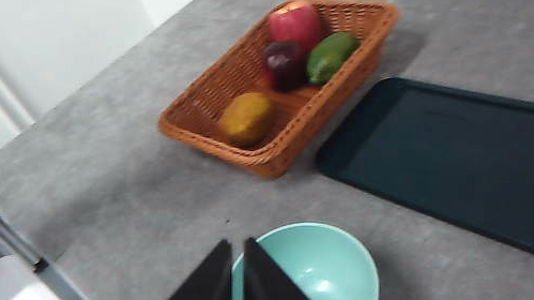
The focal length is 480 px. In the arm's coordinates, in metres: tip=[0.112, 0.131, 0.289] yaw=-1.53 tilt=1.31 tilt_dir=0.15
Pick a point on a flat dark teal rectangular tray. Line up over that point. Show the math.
Flat dark teal rectangular tray: at (468, 162)
Going straight down, the gripper lands: below the picture
Gap right in the picture ≈ 0.131 m
Gap up in the picture ≈ 0.273 m
Picture right, in the arm's axes = (cos(yaw), sin(yaw)) = (cos(-1.53), sin(-1.53)) = (0.041, -0.999)
Picture up, in the arm's axes = (-sin(yaw), cos(yaw)) = (0.999, 0.041)
Move = gap right × picture right + gap up × picture up = 0.131 × (0.041, -0.999) + 0.273 × (0.999, 0.041) = (0.278, -0.120) m
New position = tip + move = (0.112, 0.131) + (0.278, -0.120) = (0.390, 0.011) m
Length of the move = √(0.278² + (-0.120)²) = 0.303 m
Lined up before moving (within 0.02 m)? 0.303 ≥ 0.02, so no
